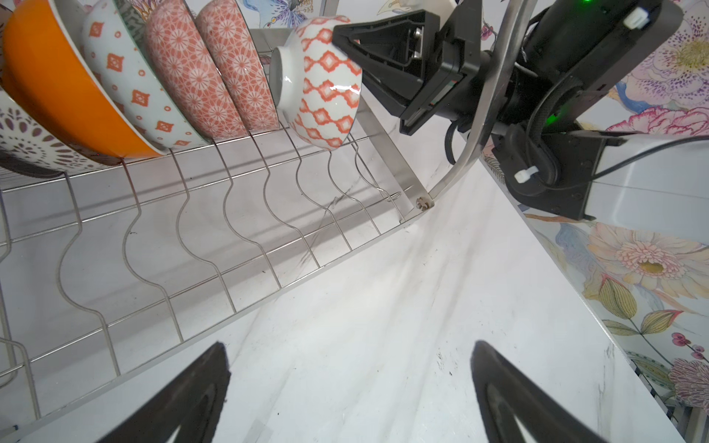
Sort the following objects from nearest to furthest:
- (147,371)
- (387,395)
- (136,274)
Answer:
1. (147,371)
2. (136,274)
3. (387,395)

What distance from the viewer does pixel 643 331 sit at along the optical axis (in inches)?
15.59

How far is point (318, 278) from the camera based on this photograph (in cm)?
27.2

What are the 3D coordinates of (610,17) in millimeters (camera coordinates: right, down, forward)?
(167, -118, 159)

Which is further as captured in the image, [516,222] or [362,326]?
[516,222]

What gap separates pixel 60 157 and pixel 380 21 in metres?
0.243

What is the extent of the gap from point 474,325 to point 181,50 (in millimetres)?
379

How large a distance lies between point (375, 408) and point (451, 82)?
277mm

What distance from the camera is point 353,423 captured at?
229 mm

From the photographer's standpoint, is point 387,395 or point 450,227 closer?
point 387,395

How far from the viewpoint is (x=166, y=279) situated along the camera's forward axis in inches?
9.03

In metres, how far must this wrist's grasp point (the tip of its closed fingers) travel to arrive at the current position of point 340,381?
0.176

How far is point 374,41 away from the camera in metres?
0.211

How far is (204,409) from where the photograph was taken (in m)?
0.081

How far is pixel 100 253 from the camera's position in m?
0.221

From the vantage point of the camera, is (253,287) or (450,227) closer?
(253,287)

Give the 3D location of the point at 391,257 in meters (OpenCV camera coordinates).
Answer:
(0.050, 0.050, 0.311)

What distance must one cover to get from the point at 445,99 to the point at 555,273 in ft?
1.148

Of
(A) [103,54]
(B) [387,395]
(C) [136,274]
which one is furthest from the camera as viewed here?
(B) [387,395]

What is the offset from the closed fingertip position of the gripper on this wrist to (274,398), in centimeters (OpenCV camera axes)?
(-6.7, 10.0, 12.4)

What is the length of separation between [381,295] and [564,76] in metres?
0.243

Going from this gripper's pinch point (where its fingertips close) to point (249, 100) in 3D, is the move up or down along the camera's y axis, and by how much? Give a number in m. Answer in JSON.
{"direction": "up", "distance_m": 0.133}

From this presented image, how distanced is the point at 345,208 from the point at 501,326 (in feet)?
0.807

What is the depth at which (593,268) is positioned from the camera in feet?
1.391

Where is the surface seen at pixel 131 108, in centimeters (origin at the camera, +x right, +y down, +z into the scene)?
(-14.3, -6.4, 16.1)

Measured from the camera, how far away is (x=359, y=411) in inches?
9.21

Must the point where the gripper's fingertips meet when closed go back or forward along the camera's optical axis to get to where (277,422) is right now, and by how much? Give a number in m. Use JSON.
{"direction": "forward", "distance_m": 0.118}
